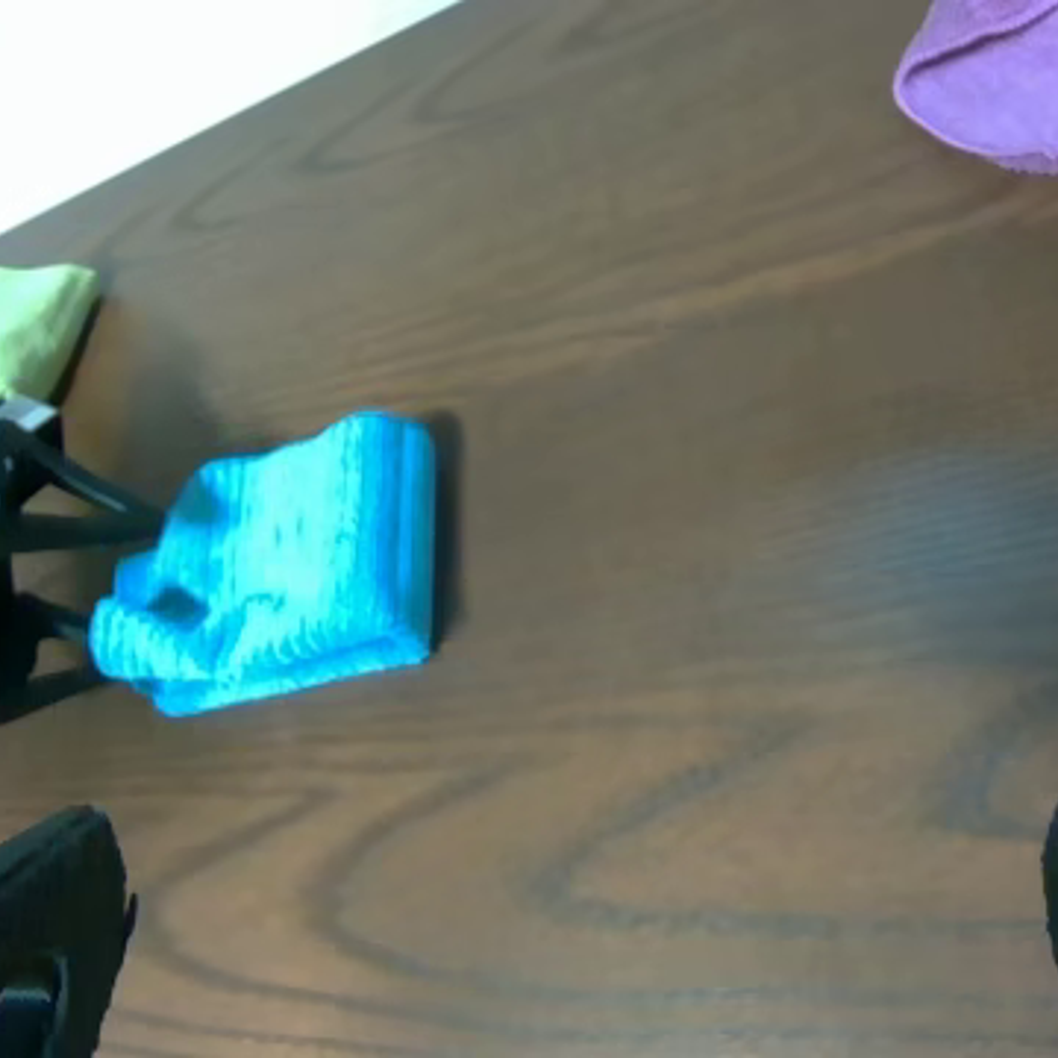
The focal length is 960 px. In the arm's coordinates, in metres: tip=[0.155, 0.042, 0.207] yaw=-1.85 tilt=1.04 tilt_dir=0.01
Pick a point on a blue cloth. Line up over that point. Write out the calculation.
Blue cloth: pixel (271, 603)
Spot straight below the gripper: (908, 1019)
Offset right in the image: about -0.218 m
Offset up in the image: about 0.154 m
Image right, in the arm's axes = (cos(yaw), sin(yaw)) = (cos(-1.85), sin(-1.85)) = (-0.276, -0.961)
Image up, in the arm's axes = (-sin(yaw), cos(yaw)) = (0.961, -0.276)
Move = offset right * image right + offset up * image up = -0.218 * (-0.276, -0.961) + 0.154 * (0.961, -0.276) = (0.208, 0.167) m
New position = tip + move = (0.155, 0.042) + (0.208, 0.167) = (0.363, 0.209) m
Distance to move = sqrt(0.208^2 + 0.167^2) = 0.267 m
Lined up before the move (within 0.02 m)? 0.267 >= 0.02, so no
